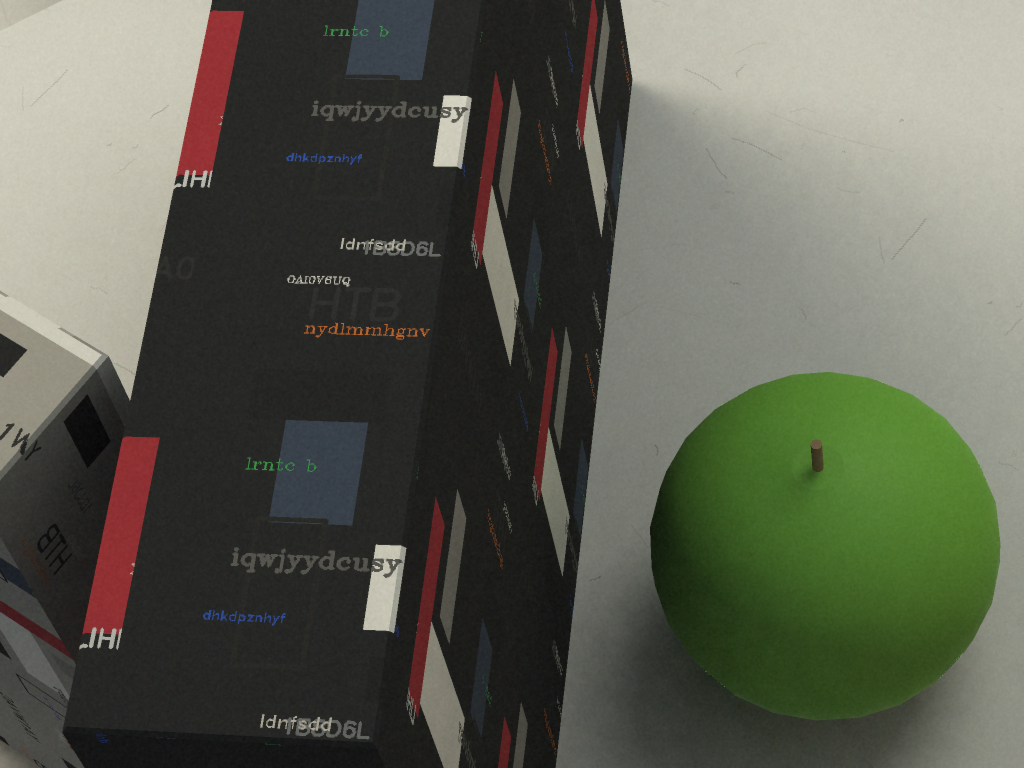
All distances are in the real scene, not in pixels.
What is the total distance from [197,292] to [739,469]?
15.5cm

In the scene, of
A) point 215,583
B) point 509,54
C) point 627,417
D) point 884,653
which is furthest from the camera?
point 627,417

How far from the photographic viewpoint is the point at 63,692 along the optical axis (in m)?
0.618

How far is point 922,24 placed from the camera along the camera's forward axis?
0.790 m

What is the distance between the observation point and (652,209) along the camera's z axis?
0.770 m

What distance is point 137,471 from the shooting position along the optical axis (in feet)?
1.713

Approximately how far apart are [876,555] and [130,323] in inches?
9.26

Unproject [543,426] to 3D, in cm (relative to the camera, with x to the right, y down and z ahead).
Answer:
(0.7, 1.0, 65.6)

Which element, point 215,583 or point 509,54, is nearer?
point 215,583

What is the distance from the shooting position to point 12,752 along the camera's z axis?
0.712m

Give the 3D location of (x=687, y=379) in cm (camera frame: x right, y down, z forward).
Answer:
(4.5, -0.1, 74.2)

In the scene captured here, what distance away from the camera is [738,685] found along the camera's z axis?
657 mm

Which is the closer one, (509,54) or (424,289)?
(424,289)

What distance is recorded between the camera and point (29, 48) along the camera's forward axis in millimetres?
826

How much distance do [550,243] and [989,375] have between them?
137mm

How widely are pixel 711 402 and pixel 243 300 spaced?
8.83 inches

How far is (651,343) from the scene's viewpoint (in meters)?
0.749

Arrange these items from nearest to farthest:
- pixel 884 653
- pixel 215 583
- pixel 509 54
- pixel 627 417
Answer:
1. pixel 215 583
2. pixel 509 54
3. pixel 884 653
4. pixel 627 417

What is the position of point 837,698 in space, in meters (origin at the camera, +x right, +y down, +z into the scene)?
(0.073, 0.070, 0.649)

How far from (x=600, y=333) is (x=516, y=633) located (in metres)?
0.136

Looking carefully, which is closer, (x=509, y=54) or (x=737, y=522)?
(x=509, y=54)

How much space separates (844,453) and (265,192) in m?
0.159

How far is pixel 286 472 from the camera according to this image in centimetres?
51.8
